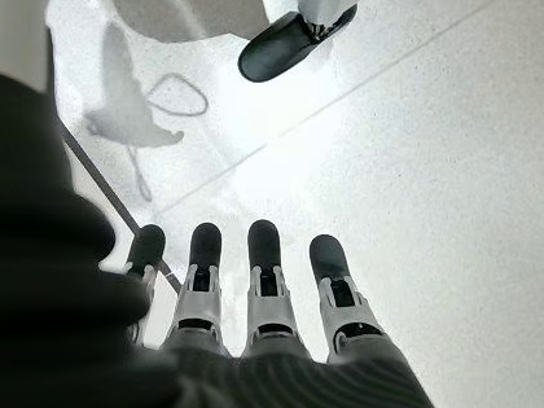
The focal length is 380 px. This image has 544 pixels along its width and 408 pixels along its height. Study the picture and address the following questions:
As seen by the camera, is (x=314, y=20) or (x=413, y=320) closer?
(x=314, y=20)

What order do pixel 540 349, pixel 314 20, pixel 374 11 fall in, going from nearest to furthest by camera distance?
1. pixel 314 20
2. pixel 374 11
3. pixel 540 349

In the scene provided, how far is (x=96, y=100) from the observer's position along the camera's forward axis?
0.48 m

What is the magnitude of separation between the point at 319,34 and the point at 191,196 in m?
0.26

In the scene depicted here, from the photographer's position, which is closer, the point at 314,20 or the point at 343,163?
the point at 314,20

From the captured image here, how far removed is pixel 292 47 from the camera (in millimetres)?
453

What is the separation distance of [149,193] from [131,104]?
12.4 cm

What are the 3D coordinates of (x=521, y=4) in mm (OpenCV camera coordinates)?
(300, -244, 504)

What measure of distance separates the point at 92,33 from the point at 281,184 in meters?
0.32

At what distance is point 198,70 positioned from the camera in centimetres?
48.4

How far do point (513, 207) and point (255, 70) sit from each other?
39.2 cm

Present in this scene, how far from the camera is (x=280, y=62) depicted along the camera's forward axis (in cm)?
46.1

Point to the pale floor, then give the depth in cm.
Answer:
(507, 130), 54.4 cm

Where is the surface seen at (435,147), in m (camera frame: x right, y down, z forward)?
(0.211, -0.076, 0.540)

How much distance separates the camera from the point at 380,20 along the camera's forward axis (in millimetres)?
492

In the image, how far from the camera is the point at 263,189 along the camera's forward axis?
0.53 meters

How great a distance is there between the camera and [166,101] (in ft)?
1.61

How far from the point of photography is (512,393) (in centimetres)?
64.2
